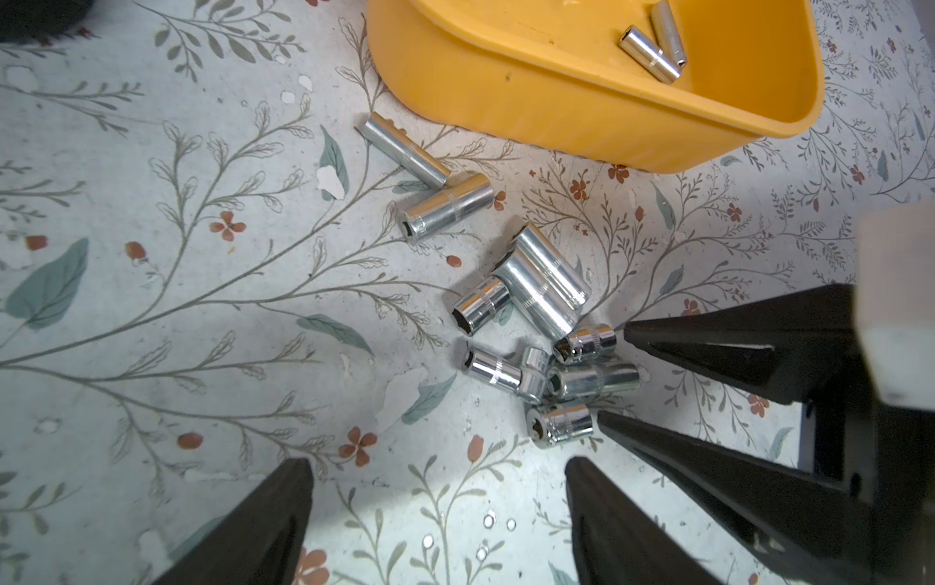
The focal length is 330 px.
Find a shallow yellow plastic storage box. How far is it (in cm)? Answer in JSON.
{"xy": [521, 69], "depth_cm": 12.6}
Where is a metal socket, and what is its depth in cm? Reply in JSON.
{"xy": [378, 128], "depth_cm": 15.5}
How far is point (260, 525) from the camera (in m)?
0.076
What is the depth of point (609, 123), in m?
0.158
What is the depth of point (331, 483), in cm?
13.2
